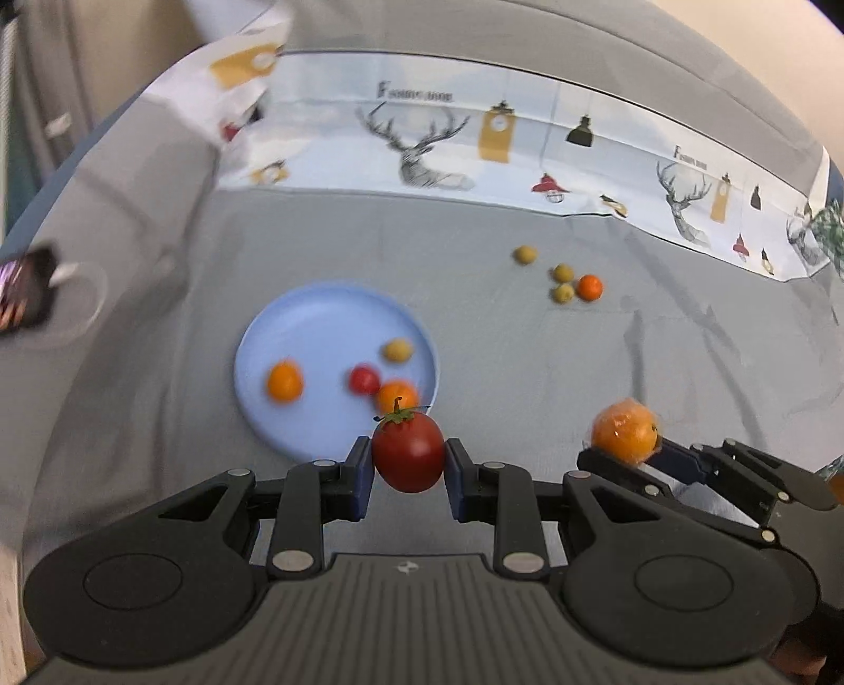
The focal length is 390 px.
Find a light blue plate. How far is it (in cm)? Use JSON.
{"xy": [317, 327], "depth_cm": 39.9}
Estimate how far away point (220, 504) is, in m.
0.076
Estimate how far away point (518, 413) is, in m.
0.398
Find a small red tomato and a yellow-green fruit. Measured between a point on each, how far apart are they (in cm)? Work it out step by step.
Small red tomato: pixel (364, 380), depth ≈ 36.1 cm
Yellow-green fruit: pixel (397, 349), depth ≈ 38.8 cm
Difference in the image plane ≈ 4.1 cm
Depth difference = 38.8 - 36.1 = 2.7 cm
Distance = √(difference in the image plane² + depth difference²) = √(4.1² + 2.7²) = 4.9 cm
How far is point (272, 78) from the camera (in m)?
0.483
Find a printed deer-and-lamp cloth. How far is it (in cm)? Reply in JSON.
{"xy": [433, 153], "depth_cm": 61.6}
